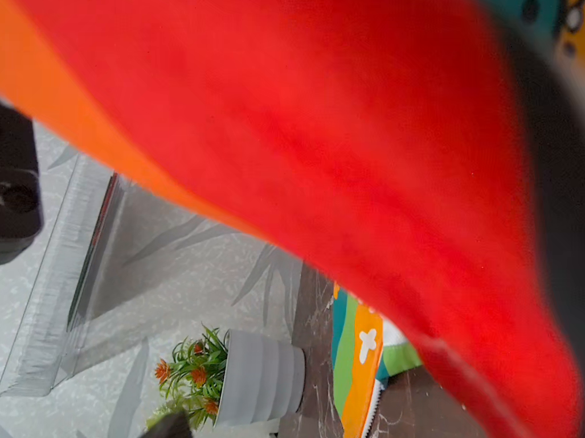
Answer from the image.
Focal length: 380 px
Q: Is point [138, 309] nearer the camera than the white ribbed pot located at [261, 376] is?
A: No.
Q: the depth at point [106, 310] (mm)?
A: Approx. 747mm.
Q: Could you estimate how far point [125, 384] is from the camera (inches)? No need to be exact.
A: Approx. 29in.
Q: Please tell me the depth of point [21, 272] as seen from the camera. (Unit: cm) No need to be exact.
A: Approx. 73cm.
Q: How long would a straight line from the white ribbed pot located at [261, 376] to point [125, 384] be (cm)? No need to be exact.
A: Approx. 29cm.
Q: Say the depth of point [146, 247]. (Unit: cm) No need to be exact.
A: Approx. 77cm.
